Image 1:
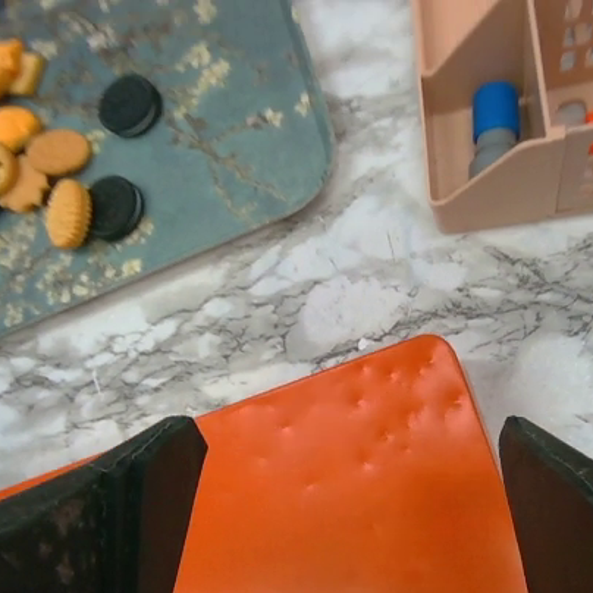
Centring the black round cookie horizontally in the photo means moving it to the right.
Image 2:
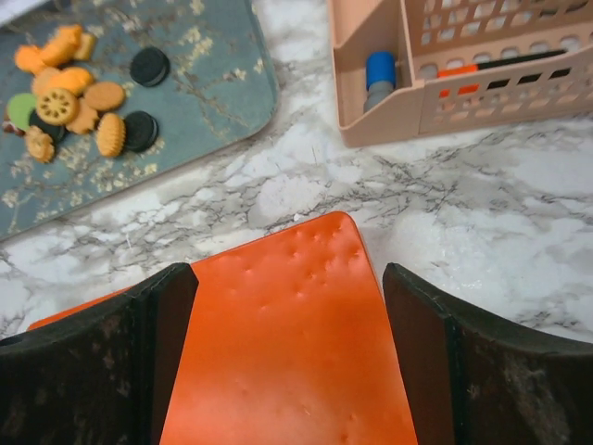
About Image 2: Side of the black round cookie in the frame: left.
